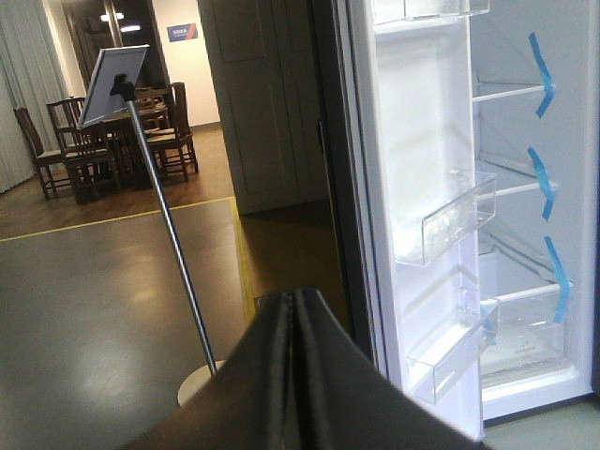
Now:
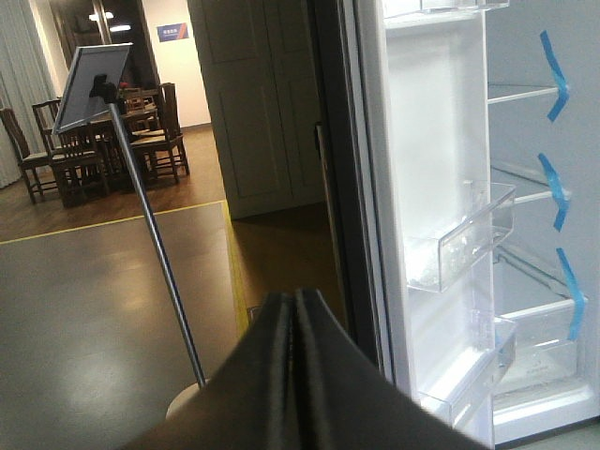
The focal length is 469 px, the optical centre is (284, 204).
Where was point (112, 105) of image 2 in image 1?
[130, 102]
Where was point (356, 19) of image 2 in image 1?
[349, 25]
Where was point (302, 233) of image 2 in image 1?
[307, 228]
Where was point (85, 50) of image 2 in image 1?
[108, 51]
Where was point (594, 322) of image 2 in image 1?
[579, 305]
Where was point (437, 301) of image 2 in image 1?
[425, 279]
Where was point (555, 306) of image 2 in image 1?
[542, 289]
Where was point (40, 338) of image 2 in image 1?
[58, 326]
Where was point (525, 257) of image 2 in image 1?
[516, 246]
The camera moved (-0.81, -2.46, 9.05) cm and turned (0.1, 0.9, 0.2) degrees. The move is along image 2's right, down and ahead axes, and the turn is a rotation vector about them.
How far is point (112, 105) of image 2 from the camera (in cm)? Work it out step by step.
Match in image 1: (130, 102)
Lens distortion: small
With the camera's turn undone = (130, 102) rotated by (-0.1, -0.9, -0.2) degrees = (121, 103)
Disparity in x = 121 − 112 = 9 px, too small to triangulate
Estimated depth ≈ 120.3 cm
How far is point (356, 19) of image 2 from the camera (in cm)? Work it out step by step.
Match in image 1: (349, 25)
Lens distortion: small
With the camera's turn undone = (349, 25) rotated by (-0.1, -0.9, -0.2) degrees = (341, 26)
Disparity in x = 341 − 356 = -15 px
Pixels from centre = 341 − 284 = 57 px
Depth = (focal length × move right − pixels from centre × move ahead) / disparity = (469 × (-0.81) − 57 × 9.05) / (-15) = (-379.89 − 515.85) / (-15) = -895.74 / (-15) = 59.7 cm
